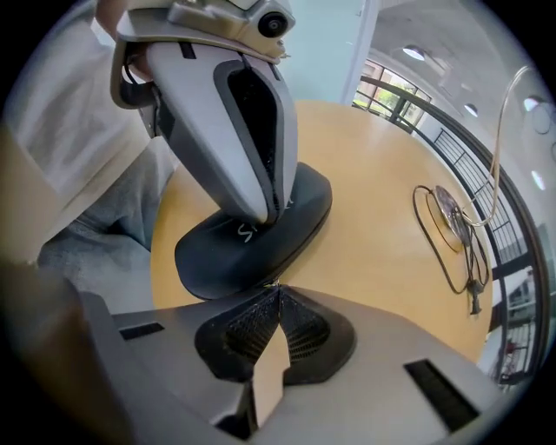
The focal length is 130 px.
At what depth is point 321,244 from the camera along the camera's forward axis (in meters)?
0.135

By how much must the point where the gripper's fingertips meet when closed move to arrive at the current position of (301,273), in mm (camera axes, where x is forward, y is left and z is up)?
(14, -28, 3)

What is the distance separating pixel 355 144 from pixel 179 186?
0.361 metres

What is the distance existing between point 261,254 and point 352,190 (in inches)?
6.48

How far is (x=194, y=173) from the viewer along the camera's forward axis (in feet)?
0.215

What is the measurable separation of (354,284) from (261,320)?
0.101m

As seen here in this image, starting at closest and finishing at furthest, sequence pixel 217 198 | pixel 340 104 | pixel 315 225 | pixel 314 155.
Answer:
pixel 217 198 < pixel 315 225 < pixel 314 155 < pixel 340 104

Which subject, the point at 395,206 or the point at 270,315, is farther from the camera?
the point at 395,206

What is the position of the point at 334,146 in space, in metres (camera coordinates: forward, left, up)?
(0.236, -0.114, 0.154)

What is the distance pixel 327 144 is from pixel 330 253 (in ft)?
0.729

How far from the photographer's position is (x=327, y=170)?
0.195 meters

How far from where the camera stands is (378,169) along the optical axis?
0.210 metres

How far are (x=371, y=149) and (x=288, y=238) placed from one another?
320mm

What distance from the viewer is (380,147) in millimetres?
262

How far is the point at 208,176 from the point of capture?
0.062m

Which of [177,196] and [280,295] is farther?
[177,196]

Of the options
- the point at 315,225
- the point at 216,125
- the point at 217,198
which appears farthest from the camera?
the point at 315,225

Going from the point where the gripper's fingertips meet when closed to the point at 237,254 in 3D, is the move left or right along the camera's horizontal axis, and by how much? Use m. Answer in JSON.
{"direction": "left", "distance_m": 0.020}

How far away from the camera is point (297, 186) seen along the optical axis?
0.104 m

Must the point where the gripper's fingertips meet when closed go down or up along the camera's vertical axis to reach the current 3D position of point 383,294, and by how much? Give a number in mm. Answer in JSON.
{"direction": "down", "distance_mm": 25}

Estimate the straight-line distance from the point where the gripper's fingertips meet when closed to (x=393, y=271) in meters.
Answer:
0.143

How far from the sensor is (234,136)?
6.0 cm

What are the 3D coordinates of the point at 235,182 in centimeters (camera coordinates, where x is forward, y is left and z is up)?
(6.3, 2.2, 2.0)

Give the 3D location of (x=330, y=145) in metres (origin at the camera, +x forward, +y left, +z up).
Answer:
(0.236, -0.104, 0.155)

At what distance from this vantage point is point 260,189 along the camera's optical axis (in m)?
0.074

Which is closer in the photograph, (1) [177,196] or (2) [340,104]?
(1) [177,196]

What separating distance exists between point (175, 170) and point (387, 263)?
357mm
